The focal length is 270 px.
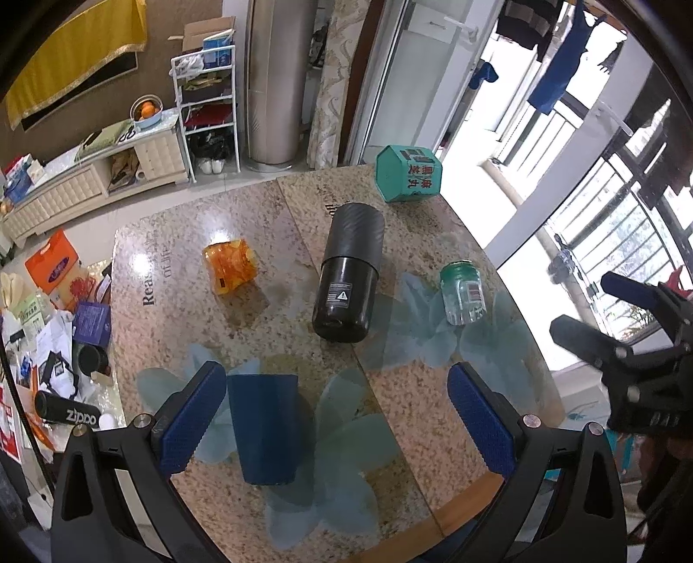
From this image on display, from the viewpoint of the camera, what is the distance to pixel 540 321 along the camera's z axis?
1.405m

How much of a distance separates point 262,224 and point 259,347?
0.641 feet

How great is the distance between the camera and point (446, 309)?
364mm

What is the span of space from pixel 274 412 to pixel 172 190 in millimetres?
1641

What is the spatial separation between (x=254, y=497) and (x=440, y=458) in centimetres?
23.3

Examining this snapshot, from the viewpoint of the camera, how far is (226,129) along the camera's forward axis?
4.211 feet

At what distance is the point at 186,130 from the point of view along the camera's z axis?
3.627 feet

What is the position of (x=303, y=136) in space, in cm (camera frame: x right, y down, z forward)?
(-24.8, -99.5, 153.0)

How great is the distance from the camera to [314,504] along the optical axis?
22.7cm

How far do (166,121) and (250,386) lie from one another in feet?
5.127

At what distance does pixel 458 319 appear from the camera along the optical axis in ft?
1.207

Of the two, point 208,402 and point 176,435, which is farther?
point 208,402

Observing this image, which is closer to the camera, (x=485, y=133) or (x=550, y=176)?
(x=550, y=176)

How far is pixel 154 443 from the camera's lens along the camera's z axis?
0.055 m

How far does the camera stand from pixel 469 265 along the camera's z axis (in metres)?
0.350

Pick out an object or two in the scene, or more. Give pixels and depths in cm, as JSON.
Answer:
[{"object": "granite table", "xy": [269, 312], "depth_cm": 33.0}, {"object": "large black flask", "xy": [351, 273], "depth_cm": 29.5}, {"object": "orange packet", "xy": [230, 266], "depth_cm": 28.9}, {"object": "green lid", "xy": [459, 272], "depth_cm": 34.7}, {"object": "dark blue cup", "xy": [264, 427], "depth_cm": 21.1}, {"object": "teal box", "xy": [409, 173], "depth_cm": 39.7}]

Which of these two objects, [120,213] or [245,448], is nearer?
[245,448]

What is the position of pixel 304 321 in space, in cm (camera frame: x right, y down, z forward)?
(-4.7, 4.2, 33.4)
